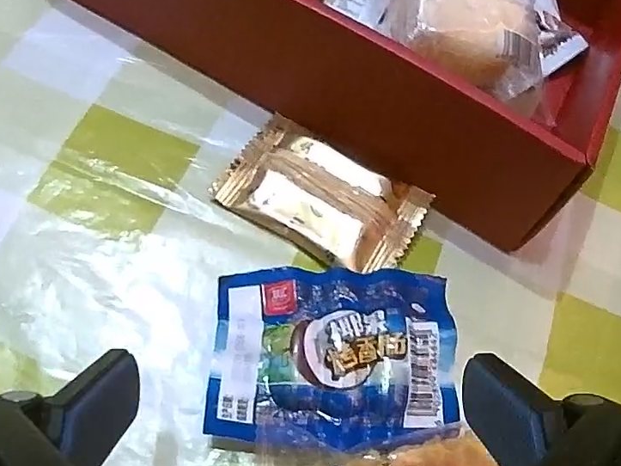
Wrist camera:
- How much length does the gold packet @ <348, 216> have? Reply in plain English.
- 3.1in or so.
- What depth would a depth sensor at the camera report for the red box @ <496, 169>? Reply in plain English.
- Roughly 9.0in.
